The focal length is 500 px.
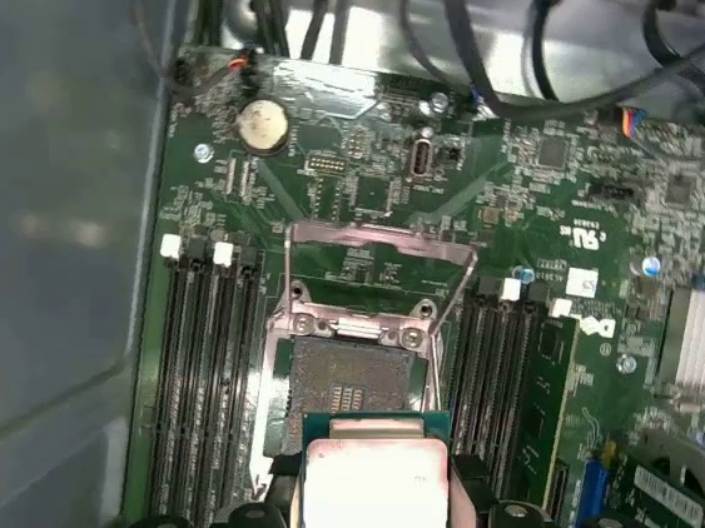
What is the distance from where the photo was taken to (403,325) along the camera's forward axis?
0.215m

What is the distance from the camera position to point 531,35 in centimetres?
22.8

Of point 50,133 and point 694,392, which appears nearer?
point 50,133

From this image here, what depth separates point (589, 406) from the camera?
222 mm

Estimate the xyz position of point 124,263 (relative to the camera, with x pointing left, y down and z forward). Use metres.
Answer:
(0.090, 0.000, 0.195)

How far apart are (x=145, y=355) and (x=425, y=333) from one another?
0.122 m

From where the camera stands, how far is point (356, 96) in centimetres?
21.5

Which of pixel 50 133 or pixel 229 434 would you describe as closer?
pixel 50 133

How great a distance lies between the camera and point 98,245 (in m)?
0.170

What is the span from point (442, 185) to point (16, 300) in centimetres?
16.2

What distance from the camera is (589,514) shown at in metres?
0.215

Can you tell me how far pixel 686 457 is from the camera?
174 mm

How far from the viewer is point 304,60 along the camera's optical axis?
0.703 ft

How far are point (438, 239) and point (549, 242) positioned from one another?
0.049 meters

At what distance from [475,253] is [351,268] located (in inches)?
2.16

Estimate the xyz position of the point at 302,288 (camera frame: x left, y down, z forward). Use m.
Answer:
(0.022, 0.011, 0.215)

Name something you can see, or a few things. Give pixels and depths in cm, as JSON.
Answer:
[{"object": "socket", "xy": [349, 378], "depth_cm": 21.3}, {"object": "cpu", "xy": [375, 502], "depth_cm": 14.2}]

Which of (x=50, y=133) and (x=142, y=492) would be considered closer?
(x=50, y=133)
